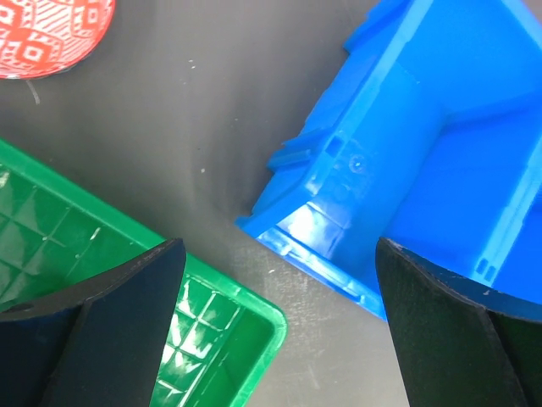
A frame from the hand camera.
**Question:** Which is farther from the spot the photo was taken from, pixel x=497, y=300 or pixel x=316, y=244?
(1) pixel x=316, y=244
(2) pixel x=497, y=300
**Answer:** 1

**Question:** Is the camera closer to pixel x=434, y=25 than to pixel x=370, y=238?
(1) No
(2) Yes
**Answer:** 2

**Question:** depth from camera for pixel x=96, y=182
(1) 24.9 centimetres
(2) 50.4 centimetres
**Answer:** 1

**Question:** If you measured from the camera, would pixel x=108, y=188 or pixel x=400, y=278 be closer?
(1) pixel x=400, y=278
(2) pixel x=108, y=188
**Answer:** 1

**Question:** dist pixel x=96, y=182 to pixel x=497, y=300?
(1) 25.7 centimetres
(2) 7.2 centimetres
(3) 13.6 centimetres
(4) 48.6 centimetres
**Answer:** 1

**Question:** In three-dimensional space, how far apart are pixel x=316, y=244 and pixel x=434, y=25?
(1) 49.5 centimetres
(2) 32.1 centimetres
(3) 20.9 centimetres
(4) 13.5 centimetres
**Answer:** 3

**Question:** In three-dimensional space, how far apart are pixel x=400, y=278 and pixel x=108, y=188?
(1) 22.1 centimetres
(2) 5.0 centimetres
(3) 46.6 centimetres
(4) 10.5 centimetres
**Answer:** 1

